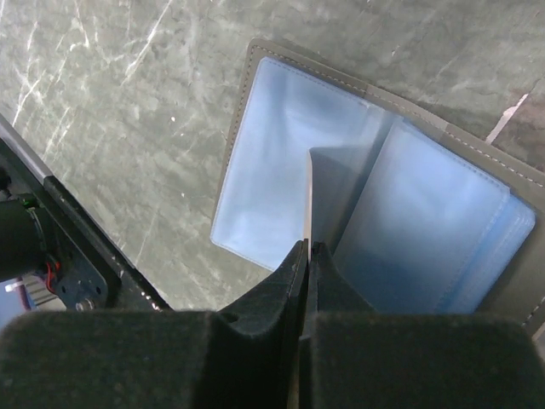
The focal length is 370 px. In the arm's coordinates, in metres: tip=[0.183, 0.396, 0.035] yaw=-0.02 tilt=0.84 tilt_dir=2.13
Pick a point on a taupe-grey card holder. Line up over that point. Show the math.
Taupe-grey card holder: at (333, 145)
Where the gripper would land: (342, 234)
Error right in the picture ≈ 0.000 m
Error up in the picture ≈ 0.041 m
Picture right, in the arm's axes = (cos(yaw), sin(yaw)) = (cos(-0.02), sin(-0.02)) = (1.000, -0.020)
Picture up, in the arm's axes = (-sin(yaw), cos(yaw)) = (0.020, 1.000)
Move = error right × picture right + error up × picture up = 0.000 × (1.000, -0.020) + 0.041 × (0.020, 1.000) = (0.001, 0.041) m
Target = tip + move = (0.183, 0.396) + (0.001, 0.041) = (0.184, 0.437) m
Distance to move = √(0.001² + 0.041²) = 0.041 m
Already lined up (within 0.02 m)? 0.041 ≥ 0.02, so no
